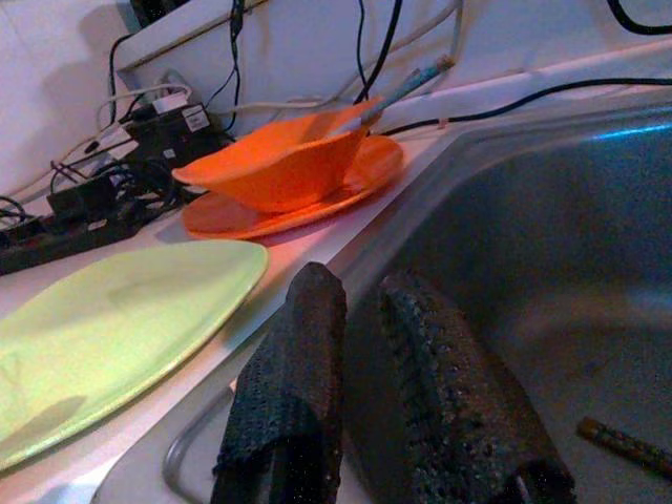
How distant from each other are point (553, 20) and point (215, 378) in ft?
1.337

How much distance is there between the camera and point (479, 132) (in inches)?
15.53

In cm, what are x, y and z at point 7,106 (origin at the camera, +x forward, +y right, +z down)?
(62.7, -49.4, -21.3)

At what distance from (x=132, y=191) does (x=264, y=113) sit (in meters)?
0.211

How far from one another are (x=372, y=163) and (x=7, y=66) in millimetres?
608

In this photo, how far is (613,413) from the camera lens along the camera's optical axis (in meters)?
0.295

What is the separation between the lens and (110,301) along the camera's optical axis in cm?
30.7

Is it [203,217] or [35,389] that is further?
[203,217]

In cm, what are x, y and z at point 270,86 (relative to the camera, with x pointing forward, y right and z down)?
(57.1, -9.0, -22.0)

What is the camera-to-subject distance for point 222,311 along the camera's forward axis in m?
0.226

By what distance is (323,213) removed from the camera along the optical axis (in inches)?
12.24

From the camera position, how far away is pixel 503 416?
0.059m

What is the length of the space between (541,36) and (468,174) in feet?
0.562

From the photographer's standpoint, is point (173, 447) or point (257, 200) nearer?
point (173, 447)

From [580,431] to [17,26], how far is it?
0.867 m

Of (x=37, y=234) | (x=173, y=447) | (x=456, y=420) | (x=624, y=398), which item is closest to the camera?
(x=456, y=420)

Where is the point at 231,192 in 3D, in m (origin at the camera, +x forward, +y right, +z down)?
(0.326, -0.081, -0.043)

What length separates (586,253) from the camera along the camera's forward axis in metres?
0.348

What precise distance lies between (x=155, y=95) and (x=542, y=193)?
61.2 cm

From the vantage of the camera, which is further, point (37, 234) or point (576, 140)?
point (37, 234)

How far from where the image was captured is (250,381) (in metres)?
0.067

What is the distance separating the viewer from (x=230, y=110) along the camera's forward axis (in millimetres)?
627

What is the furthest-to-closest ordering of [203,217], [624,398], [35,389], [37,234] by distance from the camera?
[37,234] > [203,217] > [624,398] > [35,389]
